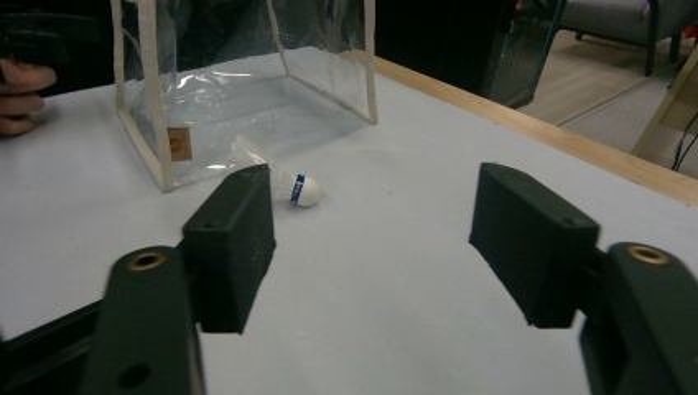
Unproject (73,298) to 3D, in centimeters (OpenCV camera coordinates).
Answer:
(-18.4, 6.8, 23.7)

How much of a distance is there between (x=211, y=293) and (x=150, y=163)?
0.33 m

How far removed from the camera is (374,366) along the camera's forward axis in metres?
0.21

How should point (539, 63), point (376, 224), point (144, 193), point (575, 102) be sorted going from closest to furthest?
point (376, 224), point (144, 193), point (539, 63), point (575, 102)

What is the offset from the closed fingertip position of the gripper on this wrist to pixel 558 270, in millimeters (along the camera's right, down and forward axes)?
(35, 9, -38)

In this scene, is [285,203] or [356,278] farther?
[285,203]

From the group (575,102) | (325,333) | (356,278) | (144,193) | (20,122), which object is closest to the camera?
(325,333)

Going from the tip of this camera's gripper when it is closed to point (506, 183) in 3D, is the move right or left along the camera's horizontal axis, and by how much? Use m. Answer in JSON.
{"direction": "right", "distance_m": 0.031}

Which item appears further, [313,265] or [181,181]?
[181,181]

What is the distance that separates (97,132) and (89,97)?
0.11m

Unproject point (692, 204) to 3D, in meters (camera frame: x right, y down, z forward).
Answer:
(0.330, 0.007, 0.341)

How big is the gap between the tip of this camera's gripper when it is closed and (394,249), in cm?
17.1

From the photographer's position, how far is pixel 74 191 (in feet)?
1.06

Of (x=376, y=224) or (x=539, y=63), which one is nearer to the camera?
(x=376, y=224)

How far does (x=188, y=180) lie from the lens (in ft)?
1.11

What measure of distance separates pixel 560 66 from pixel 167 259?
3.23 m

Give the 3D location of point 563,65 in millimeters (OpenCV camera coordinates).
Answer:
(1635, -1004, 2696)

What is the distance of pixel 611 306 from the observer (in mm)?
65

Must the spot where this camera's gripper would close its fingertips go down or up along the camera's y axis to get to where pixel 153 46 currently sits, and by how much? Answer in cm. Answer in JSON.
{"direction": "up", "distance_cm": 12.0}

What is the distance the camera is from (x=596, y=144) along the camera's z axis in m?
0.45

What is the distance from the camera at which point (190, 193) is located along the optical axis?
0.33 metres

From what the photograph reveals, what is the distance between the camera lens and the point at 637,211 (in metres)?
0.32

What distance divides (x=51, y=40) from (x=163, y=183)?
0.17 m

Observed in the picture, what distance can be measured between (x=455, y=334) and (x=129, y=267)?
20.3cm

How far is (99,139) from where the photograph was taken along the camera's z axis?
1.299 ft

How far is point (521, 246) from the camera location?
0.08 metres

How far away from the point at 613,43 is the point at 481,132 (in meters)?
3.75
